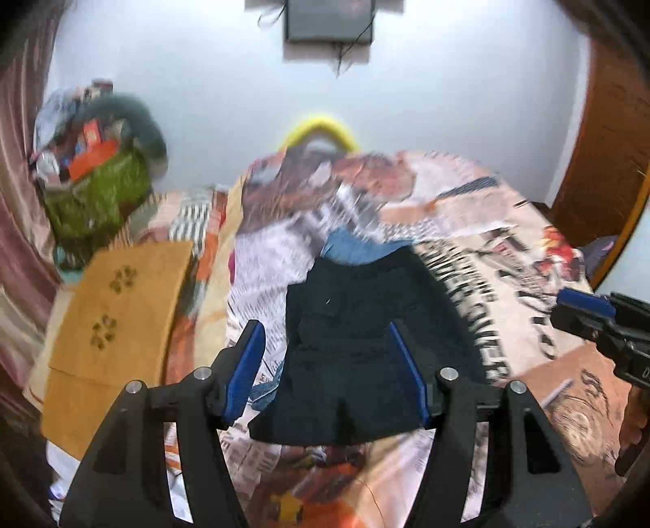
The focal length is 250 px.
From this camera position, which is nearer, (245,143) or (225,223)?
(225,223)

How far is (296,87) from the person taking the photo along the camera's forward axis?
0.987 metres

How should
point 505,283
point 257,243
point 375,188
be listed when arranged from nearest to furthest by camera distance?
1. point 505,283
2. point 257,243
3. point 375,188

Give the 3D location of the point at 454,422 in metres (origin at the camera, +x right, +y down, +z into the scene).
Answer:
(0.034, 0.042, 0.049)

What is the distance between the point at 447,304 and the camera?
0.310m

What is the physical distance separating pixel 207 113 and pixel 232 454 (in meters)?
1.337

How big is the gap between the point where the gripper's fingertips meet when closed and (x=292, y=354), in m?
0.168

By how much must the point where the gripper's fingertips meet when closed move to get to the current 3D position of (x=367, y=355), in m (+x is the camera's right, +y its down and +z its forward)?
(0.046, 0.069, 0.130)

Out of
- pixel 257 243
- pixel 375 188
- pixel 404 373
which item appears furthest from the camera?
pixel 375 188

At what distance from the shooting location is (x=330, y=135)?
119.4 centimetres

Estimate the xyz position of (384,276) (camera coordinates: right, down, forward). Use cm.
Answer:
(8.0, 2.1, 33.4)

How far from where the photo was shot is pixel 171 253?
1.544ft

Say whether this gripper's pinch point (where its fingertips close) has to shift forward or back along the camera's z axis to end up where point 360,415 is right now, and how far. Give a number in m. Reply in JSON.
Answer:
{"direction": "forward", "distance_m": 0.084}

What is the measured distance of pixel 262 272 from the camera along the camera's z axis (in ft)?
1.280

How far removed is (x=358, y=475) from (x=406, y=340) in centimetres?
23.3

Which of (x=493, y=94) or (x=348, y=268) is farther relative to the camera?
(x=493, y=94)

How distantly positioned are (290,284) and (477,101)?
5.009 ft

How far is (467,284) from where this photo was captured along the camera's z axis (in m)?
0.342

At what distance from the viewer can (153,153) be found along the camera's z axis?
99.8 centimetres

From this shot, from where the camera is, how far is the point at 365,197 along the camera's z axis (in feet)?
1.646

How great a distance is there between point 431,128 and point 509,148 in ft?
2.273

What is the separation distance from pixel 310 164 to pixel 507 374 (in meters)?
0.536

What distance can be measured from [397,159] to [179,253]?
56.2 centimetres

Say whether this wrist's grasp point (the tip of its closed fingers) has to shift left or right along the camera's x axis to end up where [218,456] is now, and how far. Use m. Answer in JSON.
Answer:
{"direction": "left", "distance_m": 0.026}

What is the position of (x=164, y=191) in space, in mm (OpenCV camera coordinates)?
(-981, -427, 1238)

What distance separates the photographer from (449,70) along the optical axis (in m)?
0.930

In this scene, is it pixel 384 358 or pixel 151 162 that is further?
pixel 151 162
